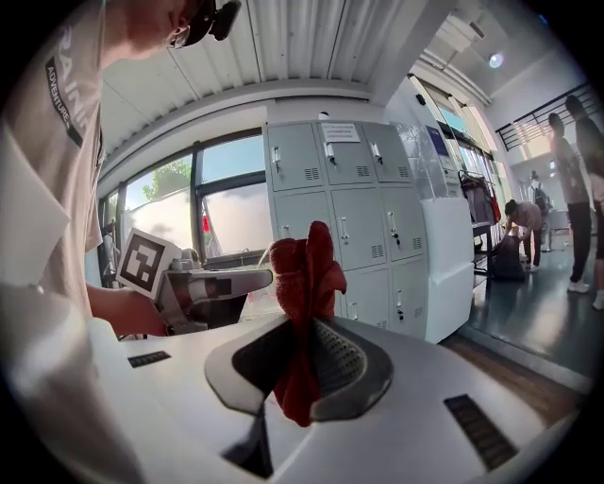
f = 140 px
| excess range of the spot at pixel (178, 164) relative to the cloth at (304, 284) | 1.290 m |
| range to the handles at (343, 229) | 0.702 m |
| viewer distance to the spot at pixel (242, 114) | 1.186 m |
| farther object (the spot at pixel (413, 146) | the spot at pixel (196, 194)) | the spot at pixel (196, 194) |
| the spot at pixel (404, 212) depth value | 0.725 m |
